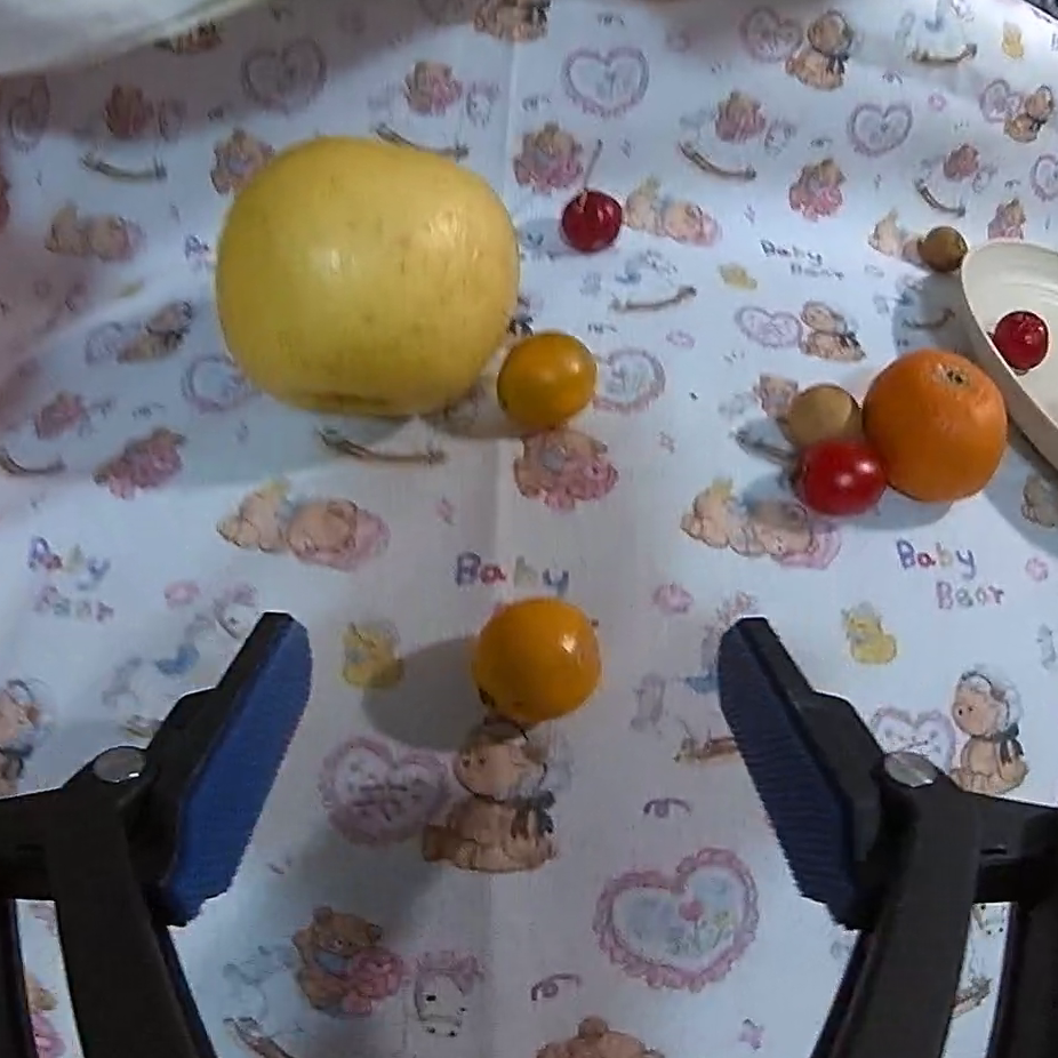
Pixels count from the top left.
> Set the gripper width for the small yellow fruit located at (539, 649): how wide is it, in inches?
1.1 inches.
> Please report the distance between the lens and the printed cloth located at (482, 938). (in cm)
11.8 centimeters.
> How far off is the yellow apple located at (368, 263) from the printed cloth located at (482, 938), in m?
0.150 meters.
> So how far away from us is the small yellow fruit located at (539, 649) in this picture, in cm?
13.9 centimeters.
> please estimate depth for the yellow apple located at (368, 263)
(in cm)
15.5 centimeters.
